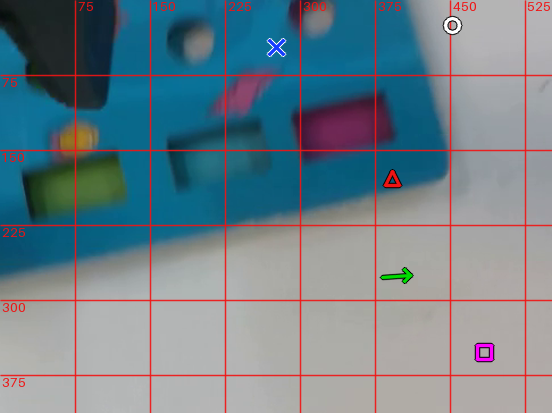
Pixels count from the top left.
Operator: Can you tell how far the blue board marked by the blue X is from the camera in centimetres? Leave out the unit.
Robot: 20
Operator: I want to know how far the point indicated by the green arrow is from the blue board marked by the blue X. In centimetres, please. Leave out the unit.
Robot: 8
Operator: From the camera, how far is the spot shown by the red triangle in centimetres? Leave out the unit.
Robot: 19
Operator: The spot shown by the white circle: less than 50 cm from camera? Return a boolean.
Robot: True
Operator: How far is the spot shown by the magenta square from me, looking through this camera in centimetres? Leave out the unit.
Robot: 20
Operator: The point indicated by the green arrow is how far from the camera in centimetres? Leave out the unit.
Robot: 20
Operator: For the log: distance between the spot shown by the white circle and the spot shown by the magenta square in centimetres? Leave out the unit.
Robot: 10
